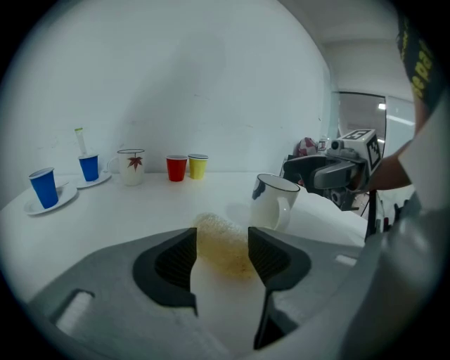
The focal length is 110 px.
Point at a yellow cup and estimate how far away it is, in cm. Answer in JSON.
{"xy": [197, 167], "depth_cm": 36.0}
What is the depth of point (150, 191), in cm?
25.2
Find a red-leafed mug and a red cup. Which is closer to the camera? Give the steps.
Red-leafed mug: at (131, 167), depth ≈ 22.7 cm
Red cup: at (176, 169), depth ≈ 31.5 cm
Comparison: 22.7 < 31.5
Closer: red-leafed mug
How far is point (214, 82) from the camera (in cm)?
35.0
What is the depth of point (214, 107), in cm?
39.5
